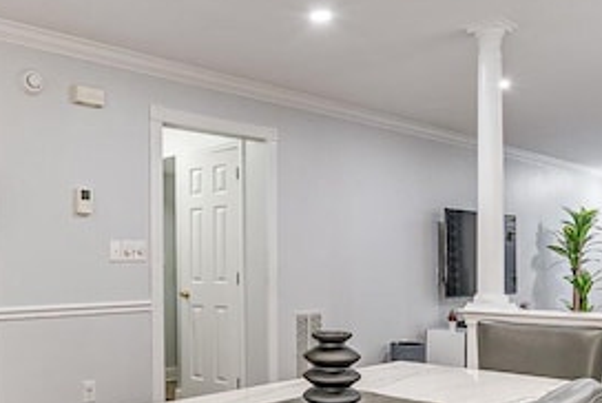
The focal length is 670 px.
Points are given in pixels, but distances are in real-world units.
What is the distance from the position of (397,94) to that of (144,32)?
211 cm

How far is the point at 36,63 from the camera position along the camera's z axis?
3.41 m

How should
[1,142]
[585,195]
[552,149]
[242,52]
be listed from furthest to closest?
1. [585,195]
2. [552,149]
3. [242,52]
4. [1,142]

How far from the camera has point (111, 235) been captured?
367 centimetres

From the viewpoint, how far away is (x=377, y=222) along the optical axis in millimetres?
5495

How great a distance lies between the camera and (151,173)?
153 inches

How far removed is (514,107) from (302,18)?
2.63 metres

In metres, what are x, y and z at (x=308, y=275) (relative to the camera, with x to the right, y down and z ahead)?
(0.04, 0.55, 4.85)

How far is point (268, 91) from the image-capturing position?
4.60 metres

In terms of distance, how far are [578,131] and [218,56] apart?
3996mm

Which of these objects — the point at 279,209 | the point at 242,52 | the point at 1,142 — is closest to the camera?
the point at 1,142

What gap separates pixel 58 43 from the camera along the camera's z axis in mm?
3458

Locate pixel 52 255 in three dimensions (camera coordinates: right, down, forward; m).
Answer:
(-1.32, 0.29, 3.39)

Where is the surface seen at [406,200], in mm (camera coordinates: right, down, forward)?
(871, 8, 5819)

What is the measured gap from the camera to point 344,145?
5.25 meters

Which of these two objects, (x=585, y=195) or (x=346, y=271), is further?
(x=585, y=195)

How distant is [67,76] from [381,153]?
2.82 metres

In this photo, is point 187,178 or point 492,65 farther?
point 187,178

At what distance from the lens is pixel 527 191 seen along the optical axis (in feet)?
25.0

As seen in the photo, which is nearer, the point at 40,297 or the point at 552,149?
the point at 40,297

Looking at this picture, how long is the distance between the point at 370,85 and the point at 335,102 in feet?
1.53

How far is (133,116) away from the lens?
3.83m

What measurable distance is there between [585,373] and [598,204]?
7308mm
